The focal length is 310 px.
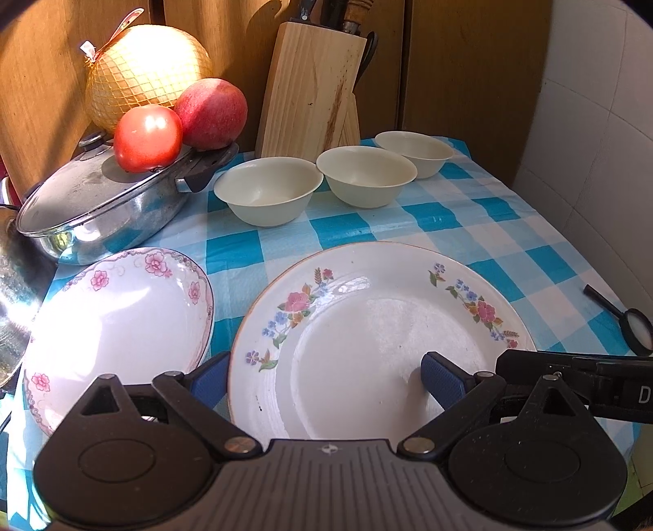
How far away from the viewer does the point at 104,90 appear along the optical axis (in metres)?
0.205

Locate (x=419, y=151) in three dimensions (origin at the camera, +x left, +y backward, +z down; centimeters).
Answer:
(-14.0, -43.0, -20.7)

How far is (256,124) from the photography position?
0.433 meters

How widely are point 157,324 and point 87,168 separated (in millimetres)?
200

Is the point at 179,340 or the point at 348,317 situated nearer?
the point at 348,317

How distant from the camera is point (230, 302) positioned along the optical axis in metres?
0.245

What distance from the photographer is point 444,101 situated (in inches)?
18.70

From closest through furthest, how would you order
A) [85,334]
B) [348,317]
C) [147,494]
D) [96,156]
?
[147,494], [348,317], [85,334], [96,156]

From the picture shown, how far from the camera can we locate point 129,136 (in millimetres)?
197

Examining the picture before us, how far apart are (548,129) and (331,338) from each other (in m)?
0.734

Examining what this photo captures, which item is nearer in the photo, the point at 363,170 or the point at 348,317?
the point at 348,317

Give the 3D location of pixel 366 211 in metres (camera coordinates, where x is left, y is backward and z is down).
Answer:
(-0.042, -0.340, -0.083)

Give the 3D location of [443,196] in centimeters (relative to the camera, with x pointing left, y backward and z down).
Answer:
(-15.2, -37.6, -11.8)

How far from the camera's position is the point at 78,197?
0.210 meters

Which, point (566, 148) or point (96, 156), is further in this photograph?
point (566, 148)

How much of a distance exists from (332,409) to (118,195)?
0.816 ft

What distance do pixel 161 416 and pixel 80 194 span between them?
0.864 ft

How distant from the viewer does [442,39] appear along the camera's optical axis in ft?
1.235

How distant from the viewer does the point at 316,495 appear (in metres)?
0.045

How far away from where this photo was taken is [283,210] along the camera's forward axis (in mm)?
283

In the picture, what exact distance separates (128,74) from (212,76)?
0.130 m

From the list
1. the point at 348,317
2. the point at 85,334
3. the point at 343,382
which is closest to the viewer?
the point at 343,382

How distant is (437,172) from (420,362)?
0.339 metres
